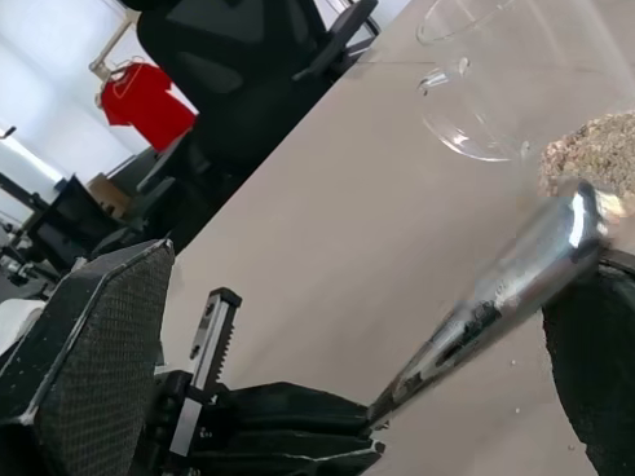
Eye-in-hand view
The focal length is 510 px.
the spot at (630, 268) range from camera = 8 cm.
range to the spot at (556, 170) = 26 cm.
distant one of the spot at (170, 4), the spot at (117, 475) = The spot at (170, 4).
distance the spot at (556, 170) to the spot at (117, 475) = 25 cm.
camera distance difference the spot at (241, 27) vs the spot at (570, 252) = 95 cm.
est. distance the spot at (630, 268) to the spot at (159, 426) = 14 cm.
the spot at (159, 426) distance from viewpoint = 16 cm.
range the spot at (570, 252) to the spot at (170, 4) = 113 cm.
